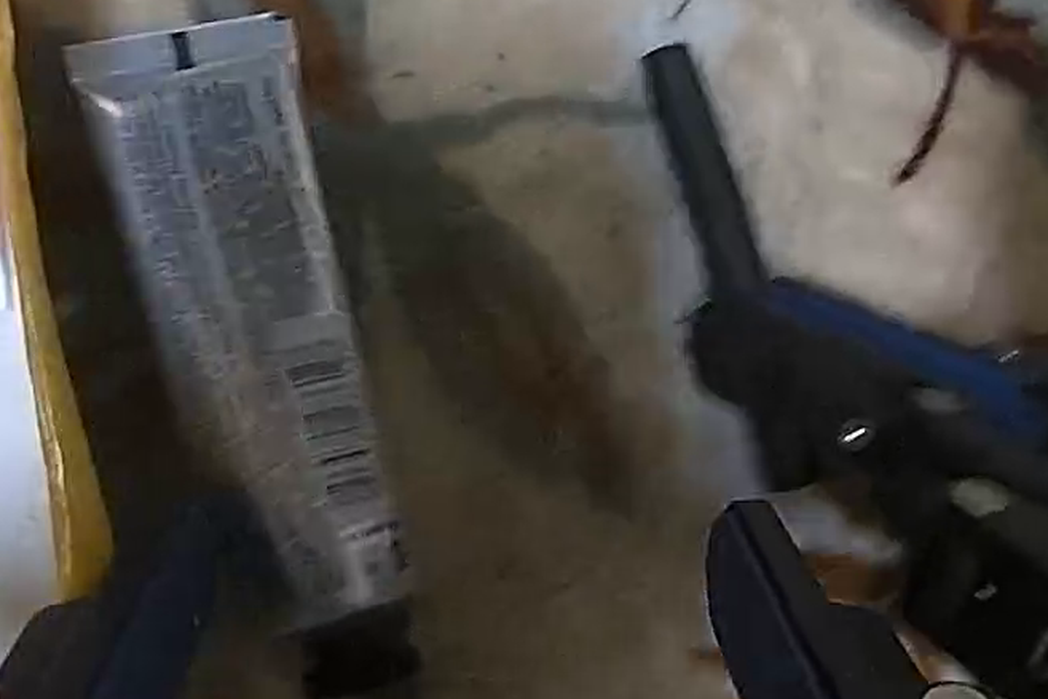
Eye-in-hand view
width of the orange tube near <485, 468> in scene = no orange tube in this image
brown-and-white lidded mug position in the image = not found
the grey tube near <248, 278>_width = 27 mm
